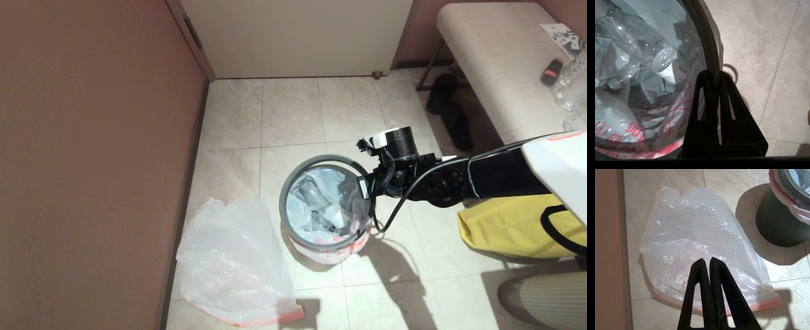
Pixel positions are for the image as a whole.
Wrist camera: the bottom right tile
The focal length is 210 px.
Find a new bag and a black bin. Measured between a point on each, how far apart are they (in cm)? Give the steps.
New bag: at (692, 236), depth ≈ 56.1 cm
Black bin: at (779, 227), depth ≈ 61.2 cm
Difference across the image ≈ 25.8 cm
Depth difference = 61.2 - 56.1 = 5.1 cm
Distance = √(difference across the image² + depth difference²) = √(25.8² + 5.1²) = 26.3 cm
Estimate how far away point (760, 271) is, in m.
0.601
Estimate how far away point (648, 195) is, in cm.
76.9
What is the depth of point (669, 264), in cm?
54.6
